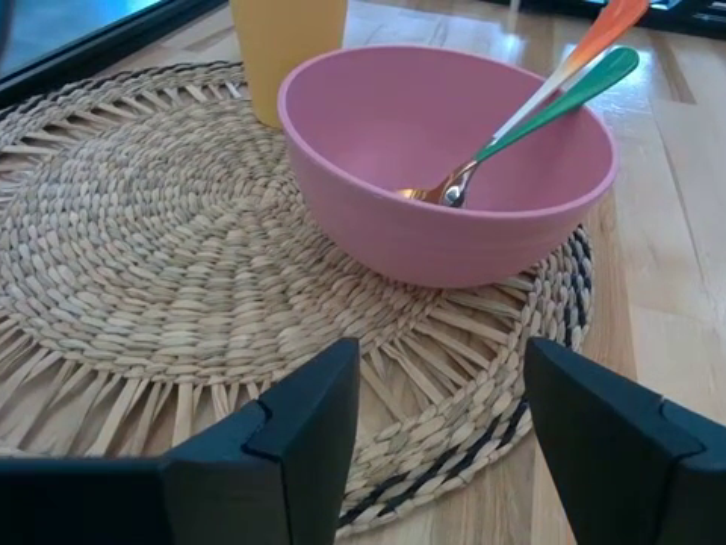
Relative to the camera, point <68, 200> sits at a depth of 28 cm.
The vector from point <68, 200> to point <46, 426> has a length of 14 cm.
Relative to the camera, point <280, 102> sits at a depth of 20 cm.
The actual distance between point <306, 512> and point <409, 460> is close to 11 cm.
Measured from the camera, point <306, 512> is 7 cm away.
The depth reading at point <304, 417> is 7 cm.
